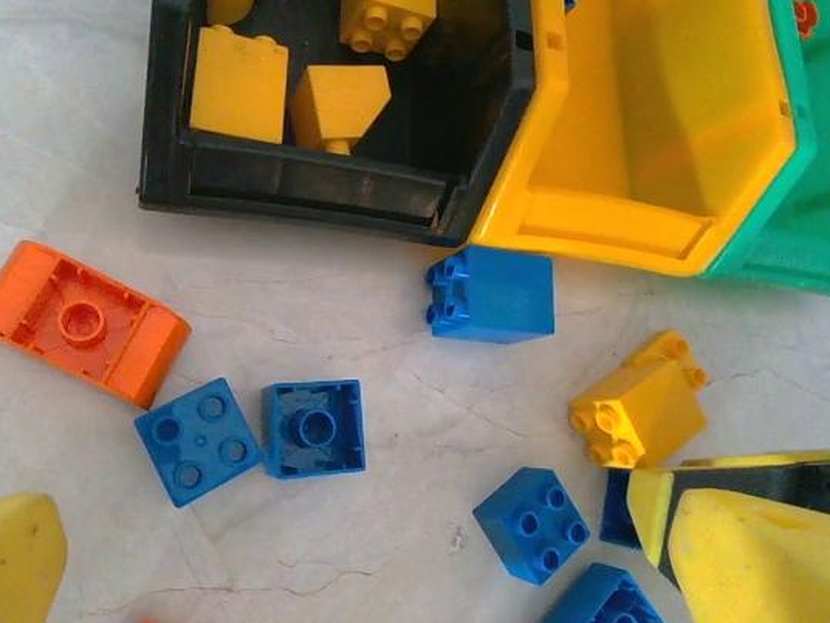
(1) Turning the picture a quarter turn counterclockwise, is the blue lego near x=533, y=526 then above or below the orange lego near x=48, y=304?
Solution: above
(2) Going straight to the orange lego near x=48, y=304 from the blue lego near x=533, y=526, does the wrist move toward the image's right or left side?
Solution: left
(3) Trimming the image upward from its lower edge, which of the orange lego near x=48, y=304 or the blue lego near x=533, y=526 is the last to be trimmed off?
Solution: the orange lego
